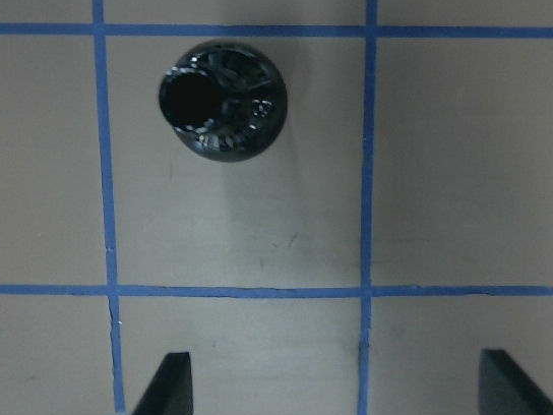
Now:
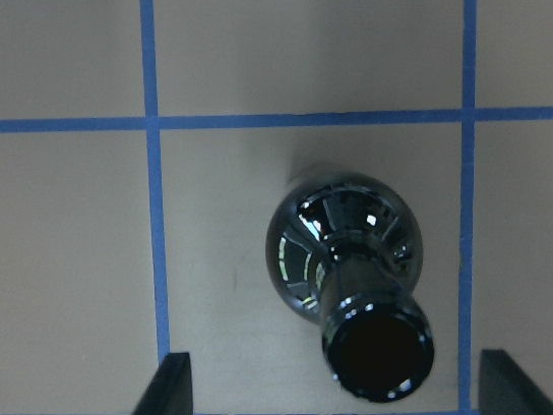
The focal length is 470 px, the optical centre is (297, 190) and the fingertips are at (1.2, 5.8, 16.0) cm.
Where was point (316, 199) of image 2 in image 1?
[203, 54]
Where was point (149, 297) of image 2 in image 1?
[97, 182]
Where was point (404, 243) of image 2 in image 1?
[268, 98]
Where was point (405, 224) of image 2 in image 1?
[276, 89]
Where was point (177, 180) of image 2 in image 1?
[121, 80]
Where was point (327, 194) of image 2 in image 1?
[215, 51]
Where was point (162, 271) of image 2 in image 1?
[107, 158]
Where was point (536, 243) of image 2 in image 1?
[427, 145]
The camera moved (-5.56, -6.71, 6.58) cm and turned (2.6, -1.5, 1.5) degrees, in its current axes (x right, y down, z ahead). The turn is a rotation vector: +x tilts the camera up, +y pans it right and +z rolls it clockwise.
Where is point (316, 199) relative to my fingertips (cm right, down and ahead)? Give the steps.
Match in image 1: (203, 54)
Lens distortion: small
With the camera's turn undone = (203, 54) rotated by (-2.6, 1.5, -1.5) degrees = (214, 80)
Disparity in y = 80 − 199 = -119 px
Pixels from centre = 80 − 190 = -110 px
Depth = (focal length × move down − pixels from centre × move ahead) ÷ disparity = (470 × (-6.71) − (-110) × 6.58) ÷ (-119) = (-3153.7 − (-723.8)) ÷ (-119) = -2429.9 ÷ (-119) = 20.4 cm
Right of the camera = (x − centre x) × depth ÷ focal length = (316 − 297) × 20.4 ÷ 470 = 0.8 cm
Down from the camera = (y − centre y) × depth ÷ focal length = (199 − 190) × 20.4 ÷ 470 = 0.4 cm
From the fingertips = (right, down, depth) − fingertips = (0.8, 0.4, 20.4) − (1.2, 5.8, 16.0) = (-0.4, -5.4, 4.4) cm
Between the fingers? no
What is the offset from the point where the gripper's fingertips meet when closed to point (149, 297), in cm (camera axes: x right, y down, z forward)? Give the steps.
Match in image 1: (97, 182)
Lens distortion: small
With the camera's turn undone = (97, 182) rotated by (-2.6, 1.5, -1.5) degrees = (111, 208)
Disparity in y = 208 − 297 = -89 px
Pixels from centre = 208 − 190 = 18 px
Depth = (focal length × move down − pixels from centre × move ahead) ÷ disparity = (470 × (-6.71) − 18 × 6.58) ÷ (-89) = (-3153.7 − 118.44) ÷ (-89) = -3272.14 ÷ (-89) = 36.8 cm
Right of the camera = (x − centre x) × depth ÷ focal length = (149 − 297) × 36.8 ÷ 470 = -11.6 cm
Down from the camera = (y − centre y) × depth ÷ focal length = (297 − 190) × 36.8 ÷ 470 = 8.4 cm
From the fingertips = (right, down, depth) − fingertips = (-11.6, 8.4, 36.8) − (1.2, 5.8, 16.0) = (-12.8, 2.6, 20.8) cm
Between the fingers? no
